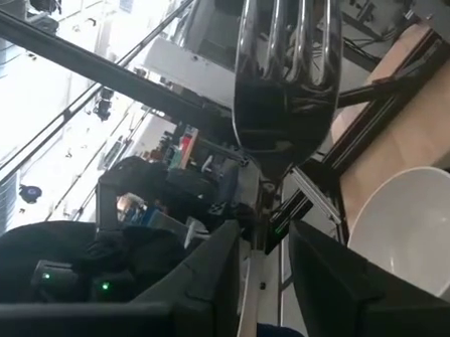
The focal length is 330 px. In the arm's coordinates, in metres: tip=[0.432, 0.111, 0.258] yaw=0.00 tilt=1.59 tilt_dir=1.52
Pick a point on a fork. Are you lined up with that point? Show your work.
Fork: pixel (283, 74)
Where the gripper would land, going straight down: right of the image
Offset right in the image ≈ 0.047 m (measured in the arm's xy plane; from this camera angle, the point appears left of the landing spot)
Offset up in the image ≈ 0.006 m
Image right, in the arm's axes = (cos(yaw), sin(yaw)) = (cos(0.00), sin(0.00)) = (1.000, 0.000)
Image up, in the arm's axes = (-sin(yaw), cos(yaw)) = (0.000, 1.000)
Move = offset right × image right + offset up × image up = 0.047 × (1.000, 0.000) + 0.006 × (0.000, 1.000) = (0.047, 0.006) m
Goal = tip + move = (0.432, 0.111) + (0.047, 0.006) = (0.479, 0.117) m
Distance to move = √(0.047² + 0.006²) = 0.047 m
Lined up (within 0.02 m)? 0.047 ≥ 0.02, so no
